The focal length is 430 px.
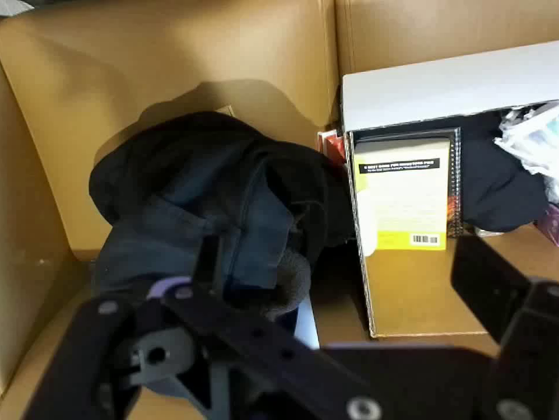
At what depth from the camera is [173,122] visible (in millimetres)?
719

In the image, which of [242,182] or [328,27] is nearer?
[242,182]

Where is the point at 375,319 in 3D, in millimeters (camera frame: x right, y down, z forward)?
(139, 160, 628)

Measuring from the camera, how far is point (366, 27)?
69.1 centimetres

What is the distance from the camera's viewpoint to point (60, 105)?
750 millimetres

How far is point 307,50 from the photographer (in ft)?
2.280

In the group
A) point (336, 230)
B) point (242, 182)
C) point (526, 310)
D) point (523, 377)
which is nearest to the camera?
point (523, 377)

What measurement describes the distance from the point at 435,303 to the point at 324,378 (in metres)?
0.621

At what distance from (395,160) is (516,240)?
10.74 inches

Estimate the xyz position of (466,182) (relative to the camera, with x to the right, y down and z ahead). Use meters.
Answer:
(0.304, -0.045, 0.711)

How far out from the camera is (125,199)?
2.069 ft

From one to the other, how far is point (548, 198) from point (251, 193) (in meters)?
0.496

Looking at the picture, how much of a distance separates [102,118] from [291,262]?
1.441ft

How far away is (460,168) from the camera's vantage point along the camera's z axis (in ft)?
2.293

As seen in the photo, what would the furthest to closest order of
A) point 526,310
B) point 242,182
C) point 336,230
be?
point 336,230 → point 242,182 → point 526,310

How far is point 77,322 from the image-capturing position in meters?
0.100

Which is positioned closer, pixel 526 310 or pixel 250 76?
pixel 526 310

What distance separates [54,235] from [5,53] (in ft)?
1.104

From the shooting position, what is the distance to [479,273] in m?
0.146

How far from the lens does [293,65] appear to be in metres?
0.701

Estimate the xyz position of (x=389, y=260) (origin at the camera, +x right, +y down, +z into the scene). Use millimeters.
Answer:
(190, 87, 746)

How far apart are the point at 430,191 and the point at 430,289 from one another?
0.156 metres

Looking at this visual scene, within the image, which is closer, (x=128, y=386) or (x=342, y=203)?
(x=128, y=386)
